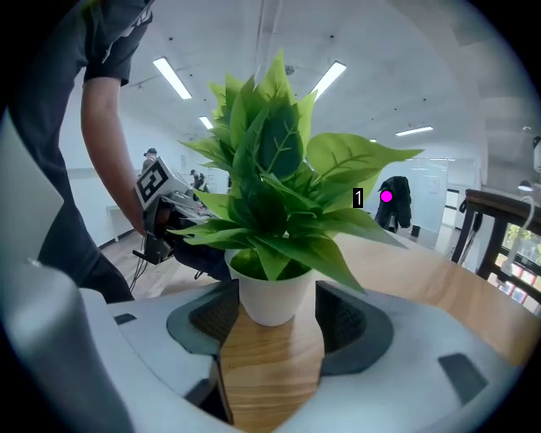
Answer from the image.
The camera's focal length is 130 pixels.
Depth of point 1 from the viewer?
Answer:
4.3 ft
